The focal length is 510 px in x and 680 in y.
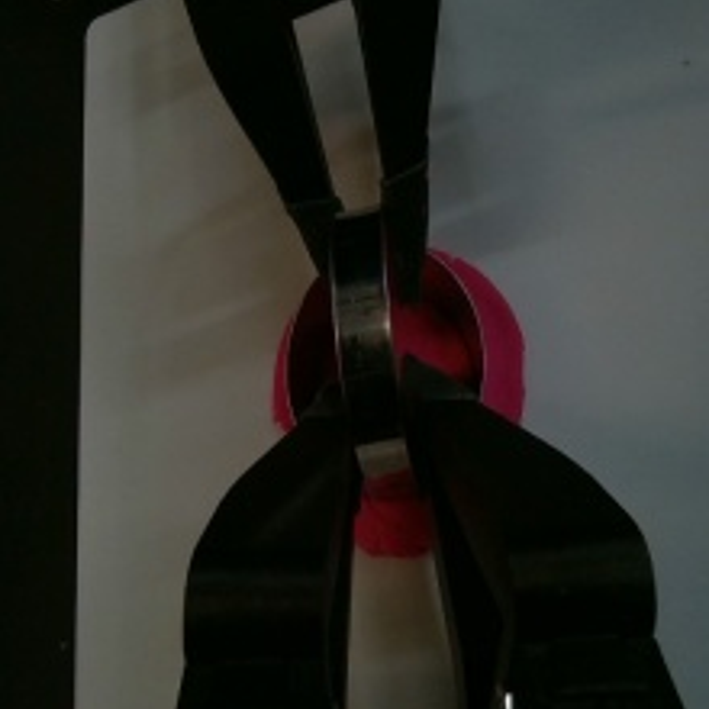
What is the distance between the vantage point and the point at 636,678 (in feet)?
0.22

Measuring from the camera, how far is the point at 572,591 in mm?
70

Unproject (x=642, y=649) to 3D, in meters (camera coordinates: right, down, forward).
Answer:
(0.040, 0.031, 0.070)

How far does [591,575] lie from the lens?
71 mm

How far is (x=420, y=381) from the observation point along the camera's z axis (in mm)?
134

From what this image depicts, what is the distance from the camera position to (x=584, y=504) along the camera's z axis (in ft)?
0.26

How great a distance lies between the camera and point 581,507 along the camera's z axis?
0.08 metres

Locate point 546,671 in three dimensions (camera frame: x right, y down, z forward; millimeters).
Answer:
(26, 32, 68)

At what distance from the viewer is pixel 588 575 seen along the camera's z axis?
71mm

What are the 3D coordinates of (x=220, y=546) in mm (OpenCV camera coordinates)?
(-20, 22, 76)

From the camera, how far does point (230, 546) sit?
0.248 ft

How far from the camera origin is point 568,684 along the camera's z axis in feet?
0.22
